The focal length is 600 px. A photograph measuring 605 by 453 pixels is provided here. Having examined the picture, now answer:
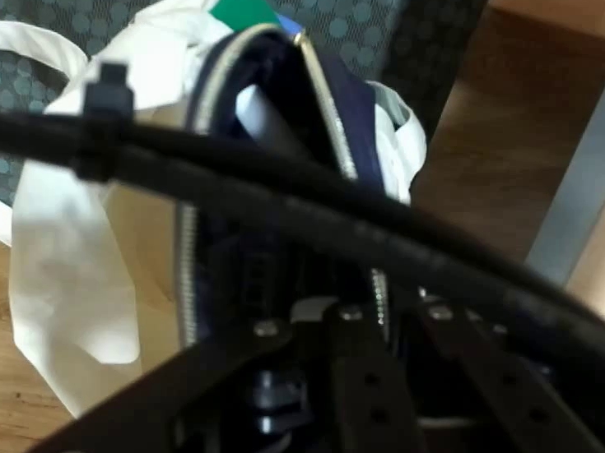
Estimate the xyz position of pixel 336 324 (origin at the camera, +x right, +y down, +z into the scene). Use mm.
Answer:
(7, 20, 125)

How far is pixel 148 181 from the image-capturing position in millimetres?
96

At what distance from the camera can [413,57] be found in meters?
0.494

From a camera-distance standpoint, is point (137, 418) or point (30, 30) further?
point (30, 30)

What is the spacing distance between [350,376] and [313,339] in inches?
1.13

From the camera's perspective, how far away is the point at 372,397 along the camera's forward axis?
9.4 centimetres

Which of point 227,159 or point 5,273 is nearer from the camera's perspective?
point 227,159

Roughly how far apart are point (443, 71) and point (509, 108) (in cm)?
55.4

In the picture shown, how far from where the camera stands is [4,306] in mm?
1110

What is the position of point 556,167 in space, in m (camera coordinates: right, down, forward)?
(0.428, -0.100, 1.061)

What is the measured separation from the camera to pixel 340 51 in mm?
479

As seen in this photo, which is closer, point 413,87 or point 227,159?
point 227,159

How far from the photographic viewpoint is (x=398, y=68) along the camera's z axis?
49.5 cm

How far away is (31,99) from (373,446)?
0.486 m

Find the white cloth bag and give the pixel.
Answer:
(71,289)

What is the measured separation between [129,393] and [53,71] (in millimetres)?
435

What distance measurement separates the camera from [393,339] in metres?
0.136

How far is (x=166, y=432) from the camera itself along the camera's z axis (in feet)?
0.297
